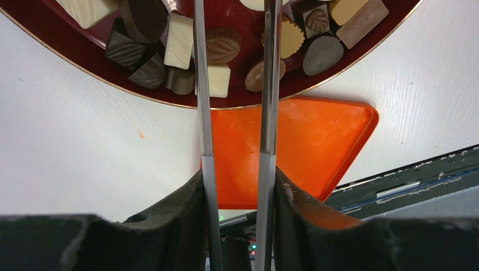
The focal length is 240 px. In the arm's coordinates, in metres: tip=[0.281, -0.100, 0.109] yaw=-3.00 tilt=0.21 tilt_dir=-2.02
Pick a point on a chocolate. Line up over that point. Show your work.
Chocolate: at (143, 12)
Spot straight below the gripper: (229, 100)
Gap right in the picture ≈ -0.051 m
Gap up in the picture ≈ 0.072 m
Picture right, in the arm's axes = (cos(yaw), sin(yaw)) = (cos(-3.00), sin(-3.00)) = (-0.990, -0.141)
Picture up, in the arm's axes = (-sin(yaw), cos(yaw)) = (0.141, -0.990)
Move = gap right · picture right + gap up · picture up = -0.051 · (-0.990, -0.141) + 0.072 · (0.141, -0.990) = (0.061, -0.064) m
New position = tip + move = (0.281, -0.100) + (0.061, -0.064) = (0.342, -0.164) m
Length of the move = √(0.061² + (-0.064)²) = 0.088 m
Lined up before moving (within 0.02 m)? 0.088 ≥ 0.02, so no
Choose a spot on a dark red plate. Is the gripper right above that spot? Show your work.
Dark red plate: at (39, 15)
Spot straight below the gripper: (229, 100)
Gap right in the picture ≈ -0.118 m
Gap up in the picture ≈ 0.070 m
Picture right, in the arm's axes = (cos(yaw), sin(yaw)) = (cos(-3.00), sin(-3.00)) = (-0.990, -0.141)
Picture up, in the arm's axes = (-sin(yaw), cos(yaw)) = (0.141, -0.990)
Move = gap right · picture right + gap up · picture up = -0.118 · (-0.990, -0.141) + 0.070 · (0.141, -0.990) = (0.127, -0.053) m
New position = tip + move = (0.281, -0.100) + (0.127, -0.053) = (0.408, -0.153) m
Length of the move = √(0.127² + (-0.053)²) = 0.138 m
Lined up (within 0.02 m)? 0.138 ≥ 0.02, so no
